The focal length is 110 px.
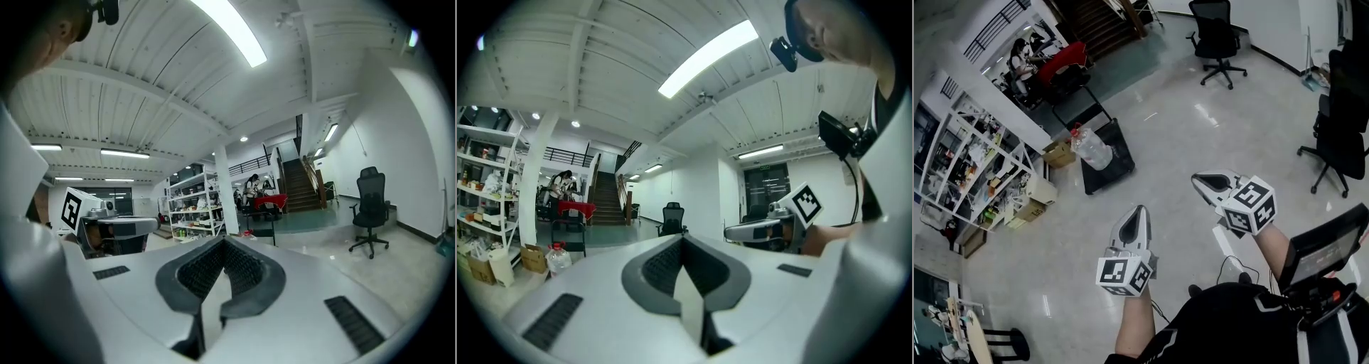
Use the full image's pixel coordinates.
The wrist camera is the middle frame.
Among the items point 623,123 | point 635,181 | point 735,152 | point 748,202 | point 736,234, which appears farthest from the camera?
point 635,181

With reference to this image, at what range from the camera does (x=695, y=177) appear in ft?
10.40

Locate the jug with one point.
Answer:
(558,257)

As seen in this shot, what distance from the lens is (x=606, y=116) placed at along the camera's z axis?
5.719 ft

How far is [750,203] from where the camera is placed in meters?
4.17

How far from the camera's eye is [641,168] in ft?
16.88

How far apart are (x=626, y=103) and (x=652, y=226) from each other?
3749 millimetres

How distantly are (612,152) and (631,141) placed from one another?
2.36 metres

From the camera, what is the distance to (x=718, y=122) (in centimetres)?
207.6

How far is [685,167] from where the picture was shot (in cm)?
357.7

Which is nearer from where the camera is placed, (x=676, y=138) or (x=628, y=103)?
(x=628, y=103)

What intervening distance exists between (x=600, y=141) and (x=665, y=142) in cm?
730.4

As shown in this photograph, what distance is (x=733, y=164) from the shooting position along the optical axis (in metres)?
3.60

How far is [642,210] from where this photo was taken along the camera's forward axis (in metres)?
5.50

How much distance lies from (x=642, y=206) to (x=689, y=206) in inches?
134.49

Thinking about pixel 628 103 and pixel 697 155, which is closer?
pixel 628 103

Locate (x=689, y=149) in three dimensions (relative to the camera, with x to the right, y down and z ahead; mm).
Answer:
(222, -1020, 3311)

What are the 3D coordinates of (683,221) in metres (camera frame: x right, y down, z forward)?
(0.020, 1.259, 3.279)
